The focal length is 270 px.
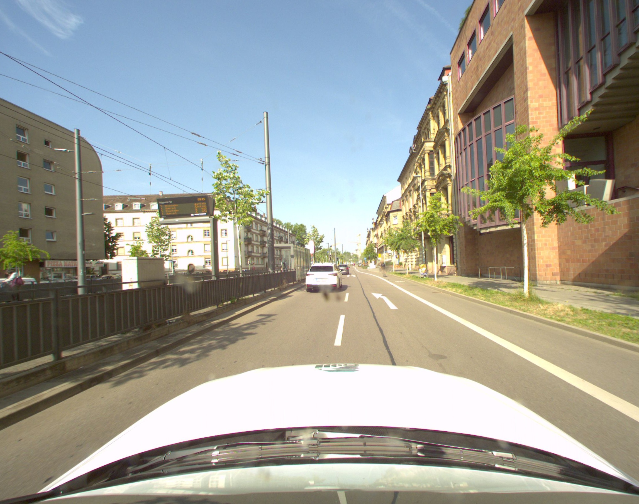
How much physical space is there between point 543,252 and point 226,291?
14.1m

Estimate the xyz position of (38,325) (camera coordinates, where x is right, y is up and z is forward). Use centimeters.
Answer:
(-358, -93, 361)

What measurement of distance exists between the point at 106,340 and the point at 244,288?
5.36 metres

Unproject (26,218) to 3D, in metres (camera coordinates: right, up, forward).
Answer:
(-31.56, 3.53, 31.06)

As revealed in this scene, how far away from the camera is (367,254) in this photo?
76.3 m

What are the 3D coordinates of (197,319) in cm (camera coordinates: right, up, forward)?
(-301, -167, 684)

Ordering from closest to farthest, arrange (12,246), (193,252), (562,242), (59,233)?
(562,242) → (12,246) → (59,233) → (193,252)

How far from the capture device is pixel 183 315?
21.0 feet

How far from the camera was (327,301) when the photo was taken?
10808 mm

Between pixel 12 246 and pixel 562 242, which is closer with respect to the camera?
pixel 562 242

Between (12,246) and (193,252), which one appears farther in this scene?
(193,252)

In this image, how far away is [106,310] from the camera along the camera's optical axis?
4.54 m

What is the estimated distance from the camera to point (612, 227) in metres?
9.55

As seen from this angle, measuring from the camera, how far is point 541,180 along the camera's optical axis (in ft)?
27.0

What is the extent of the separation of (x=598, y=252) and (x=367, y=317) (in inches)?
403

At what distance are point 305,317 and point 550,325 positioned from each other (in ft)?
19.9

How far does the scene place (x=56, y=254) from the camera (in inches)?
1323

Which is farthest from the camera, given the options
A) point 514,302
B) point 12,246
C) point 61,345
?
point 12,246

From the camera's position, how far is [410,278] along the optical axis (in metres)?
23.6

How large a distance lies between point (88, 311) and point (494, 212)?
40.9 ft

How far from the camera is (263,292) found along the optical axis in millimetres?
12541

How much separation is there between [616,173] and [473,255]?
957 centimetres

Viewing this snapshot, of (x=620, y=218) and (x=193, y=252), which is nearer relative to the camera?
(x=620, y=218)
